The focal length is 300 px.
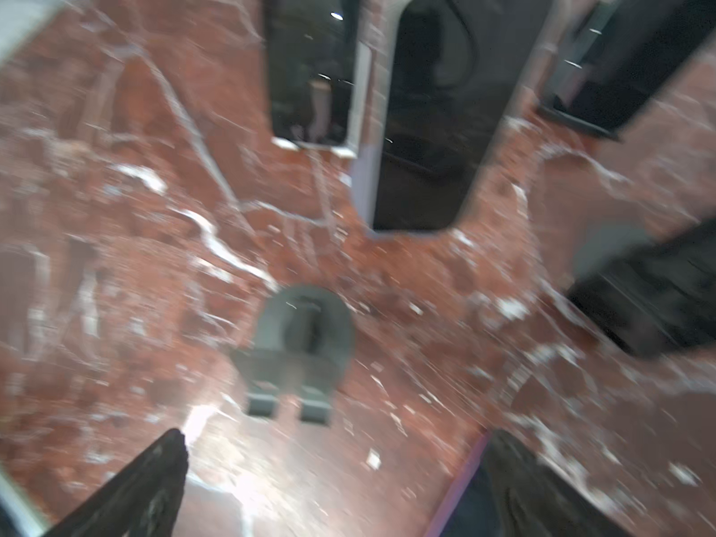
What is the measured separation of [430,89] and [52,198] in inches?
13.41

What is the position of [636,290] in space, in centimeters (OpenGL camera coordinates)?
(18.7, -1.4, -22.2)

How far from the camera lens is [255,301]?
0.821 feet

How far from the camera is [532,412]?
0.801 ft

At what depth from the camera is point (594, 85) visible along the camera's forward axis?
0.857ft

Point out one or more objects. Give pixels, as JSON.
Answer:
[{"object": "empty stand", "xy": [300, 343]}]

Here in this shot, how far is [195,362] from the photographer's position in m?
0.237

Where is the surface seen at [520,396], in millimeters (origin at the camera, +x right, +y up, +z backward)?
(124, -93, -246)

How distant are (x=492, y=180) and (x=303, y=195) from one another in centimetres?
17.2

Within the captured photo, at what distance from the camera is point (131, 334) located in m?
0.238

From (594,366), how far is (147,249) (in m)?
0.384

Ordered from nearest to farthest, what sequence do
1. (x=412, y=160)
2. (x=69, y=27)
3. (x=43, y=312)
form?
(x=412, y=160)
(x=43, y=312)
(x=69, y=27)

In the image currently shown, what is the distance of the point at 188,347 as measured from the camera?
0.784 ft

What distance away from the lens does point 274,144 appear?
283mm

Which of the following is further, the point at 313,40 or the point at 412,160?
the point at 313,40

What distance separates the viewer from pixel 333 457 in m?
0.228

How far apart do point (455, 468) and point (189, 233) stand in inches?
11.11

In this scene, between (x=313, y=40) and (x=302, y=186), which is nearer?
(x=313, y=40)
